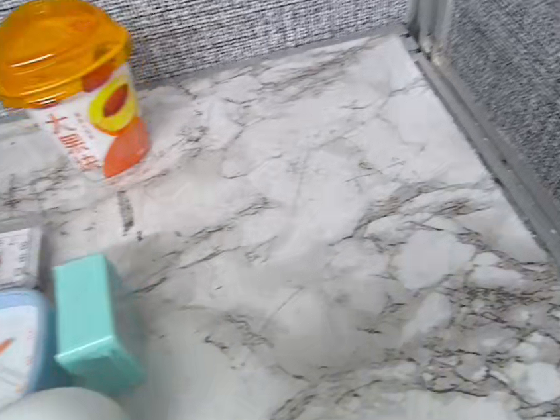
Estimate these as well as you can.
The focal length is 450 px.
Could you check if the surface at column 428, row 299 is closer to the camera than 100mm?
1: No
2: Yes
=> 1
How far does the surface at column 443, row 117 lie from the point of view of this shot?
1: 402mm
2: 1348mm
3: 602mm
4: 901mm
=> 1
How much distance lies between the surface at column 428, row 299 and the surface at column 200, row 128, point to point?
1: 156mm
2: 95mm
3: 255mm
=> 3
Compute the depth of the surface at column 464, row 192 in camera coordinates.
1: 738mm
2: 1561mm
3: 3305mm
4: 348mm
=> 4
